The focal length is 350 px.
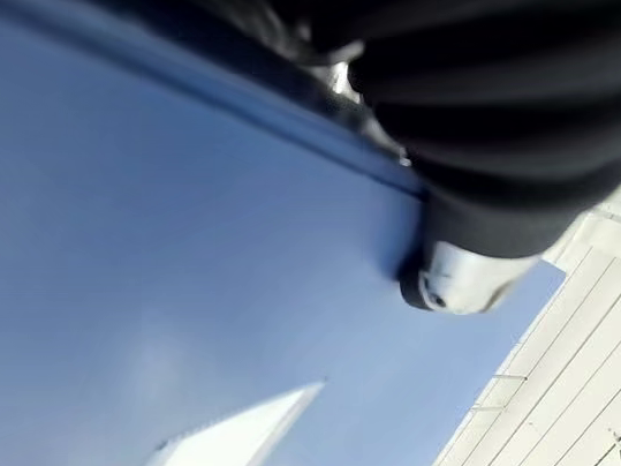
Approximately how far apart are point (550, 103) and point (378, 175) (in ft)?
0.082

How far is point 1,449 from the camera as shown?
1.97 inches

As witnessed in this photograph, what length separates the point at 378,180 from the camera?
0.062 metres

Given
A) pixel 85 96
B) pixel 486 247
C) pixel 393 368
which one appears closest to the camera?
pixel 85 96

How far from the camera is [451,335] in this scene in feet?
0.335

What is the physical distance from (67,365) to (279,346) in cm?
3.6

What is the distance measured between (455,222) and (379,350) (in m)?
0.041

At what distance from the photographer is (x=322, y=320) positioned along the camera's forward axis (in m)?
0.072

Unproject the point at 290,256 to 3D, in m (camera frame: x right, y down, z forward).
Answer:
(-0.004, 0.004, 0.060)

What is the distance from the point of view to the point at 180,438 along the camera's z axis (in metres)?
0.068

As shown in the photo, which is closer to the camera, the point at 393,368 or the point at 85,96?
the point at 85,96

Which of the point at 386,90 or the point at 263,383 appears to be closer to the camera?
the point at 386,90

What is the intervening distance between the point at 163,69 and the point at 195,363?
47mm

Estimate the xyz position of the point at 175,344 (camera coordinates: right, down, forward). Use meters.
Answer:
(-0.023, 0.019, 0.057)

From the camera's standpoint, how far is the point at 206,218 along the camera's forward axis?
0.050m

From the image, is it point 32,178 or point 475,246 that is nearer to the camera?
point 32,178

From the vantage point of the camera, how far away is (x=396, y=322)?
0.280ft

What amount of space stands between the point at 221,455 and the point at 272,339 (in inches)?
1.34

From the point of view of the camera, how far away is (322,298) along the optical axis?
0.069 m

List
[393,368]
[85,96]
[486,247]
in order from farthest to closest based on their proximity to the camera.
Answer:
[393,368]
[486,247]
[85,96]

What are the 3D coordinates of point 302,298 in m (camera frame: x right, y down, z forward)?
(-0.002, 0.013, 0.066)

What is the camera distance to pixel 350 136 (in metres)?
0.056
